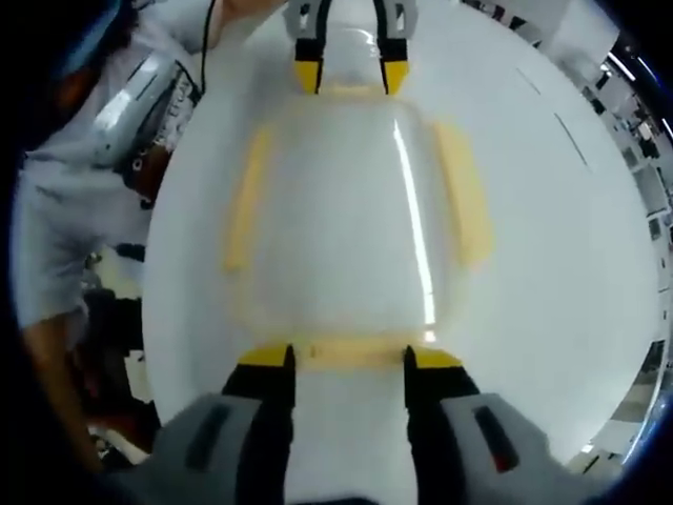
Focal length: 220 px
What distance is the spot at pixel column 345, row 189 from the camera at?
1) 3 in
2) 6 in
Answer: 2)
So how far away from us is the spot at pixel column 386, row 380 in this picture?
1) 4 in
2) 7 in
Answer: 1)
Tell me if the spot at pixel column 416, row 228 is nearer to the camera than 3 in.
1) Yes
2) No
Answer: 2)
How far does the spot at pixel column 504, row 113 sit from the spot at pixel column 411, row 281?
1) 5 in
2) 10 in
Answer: 2)
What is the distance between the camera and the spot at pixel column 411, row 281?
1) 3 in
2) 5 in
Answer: 2)
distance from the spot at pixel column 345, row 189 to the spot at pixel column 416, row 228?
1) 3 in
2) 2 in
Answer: 2)
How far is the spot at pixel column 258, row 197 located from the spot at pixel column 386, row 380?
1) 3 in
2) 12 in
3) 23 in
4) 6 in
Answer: 4)
